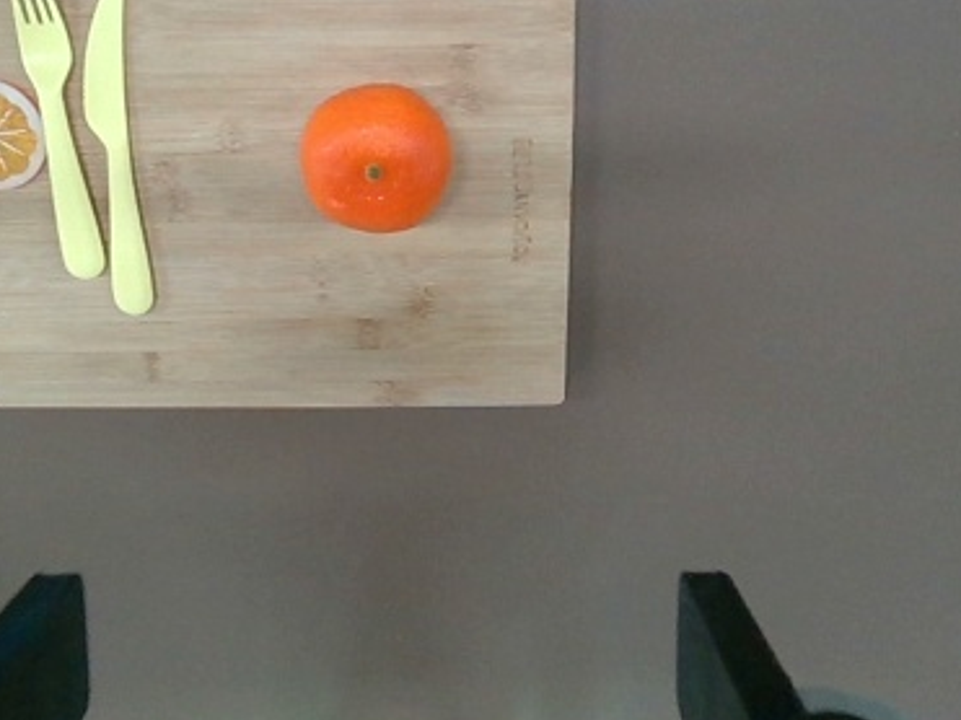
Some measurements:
Based on the image, should the gripper go left or right to retreat from the orange at pixel (374,141)?
right
The knife at pixel (104,55) is fixed in place; which horizontal direction should the orange at pixel (374,141) be shifted to reach it?
left
Does moving the gripper forward 0.7 meters result in the fingertips passing the orange at pixel (374,141)?
yes
